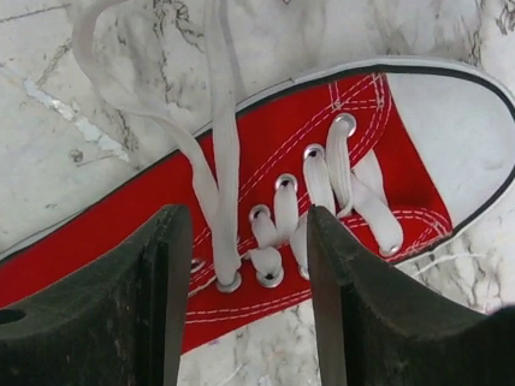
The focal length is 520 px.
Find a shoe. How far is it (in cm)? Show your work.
Location: (384, 140)
Opposite edges: (201, 134), (274, 312)
Size in pixels = sqrt((274 - 201)^2 + (312 - 134)^2) = 192 px
Physical size: about 7.4 cm
Distance = focal length * physical size / size in pixels = 520 * 7.4 / 192 = 20.0 cm
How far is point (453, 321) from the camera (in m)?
0.068
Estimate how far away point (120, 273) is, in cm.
9.3
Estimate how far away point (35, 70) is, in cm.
22.9
